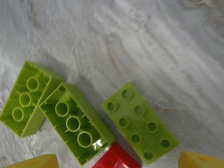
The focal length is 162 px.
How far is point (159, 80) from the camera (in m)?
0.135
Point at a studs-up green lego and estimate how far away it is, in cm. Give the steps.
Location: (140, 121)
Opposite edges: (114, 93), (163, 155)
Apparent size = √((163 − 114)² + (155 − 93)²) = 79 px
True size ≈ 6.2 cm
Depth = focal length × true size / apparent size = 162 × 6.2 / 79 = 12.7 cm
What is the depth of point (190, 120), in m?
0.129
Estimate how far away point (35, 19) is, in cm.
16.5
